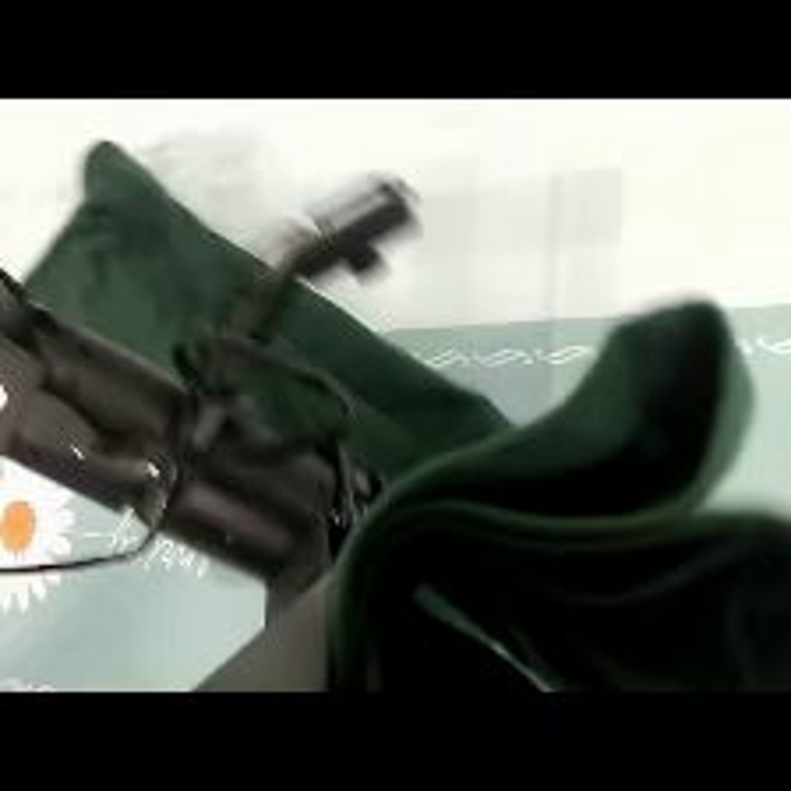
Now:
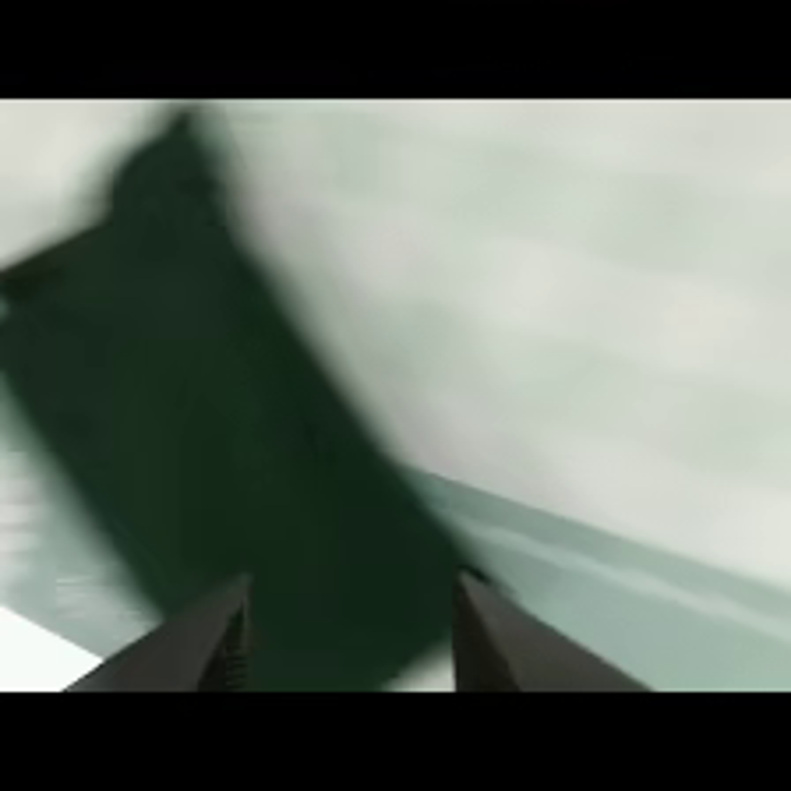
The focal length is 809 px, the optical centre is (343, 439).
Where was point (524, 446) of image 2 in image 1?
[438, 281]
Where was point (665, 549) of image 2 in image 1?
[566, 319]
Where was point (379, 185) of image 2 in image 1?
[300, 137]
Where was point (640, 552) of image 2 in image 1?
[547, 330]
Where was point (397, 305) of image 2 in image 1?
[325, 213]
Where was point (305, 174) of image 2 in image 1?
[247, 151]
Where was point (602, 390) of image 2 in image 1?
[487, 215]
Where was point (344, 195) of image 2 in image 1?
[276, 154]
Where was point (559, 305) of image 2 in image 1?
[442, 167]
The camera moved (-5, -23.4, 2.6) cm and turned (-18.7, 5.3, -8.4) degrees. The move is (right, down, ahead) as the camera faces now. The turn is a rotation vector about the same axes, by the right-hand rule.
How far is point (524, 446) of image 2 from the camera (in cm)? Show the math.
Same point in image 1: (438, 281)
Lens distortion: small
With the camera's turn undone = (438, 281) rotated by (18.7, -5.3, 8.4) degrees = (415, -7)
Disparity in y = -7 - 446 = -453 px
Pixels from centre = -7 - 439 = -446 px
Depth = (focal length × move down - pixels from centre × move ahead) / disparity = (809 × (-23.4) - (-446) × 2.6) / (-453) = (-18930.6 - (-1159.6)) / (-453) = -17771 / (-453) = 39.2 cm
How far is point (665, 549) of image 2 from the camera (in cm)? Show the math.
Same point in image 1: (566, 319)
Lens distortion: small
With the camera's turn undone = (566, 319) rotated by (18.7, -5.3, 8.4) degrees = (542, 65)
Disparity in y = 65 - 549 = -484 px
Pixels from centre = 65 - 439 = -374 px
Depth = (focal length × move down - pixels from centre × move ahead) / disparity = (809 × (-23.4) - (-374) × 2.6) / (-484) = (-18930.6 - (-972.4)) / (-484) = -17958.2 / (-484) = 37.1 cm
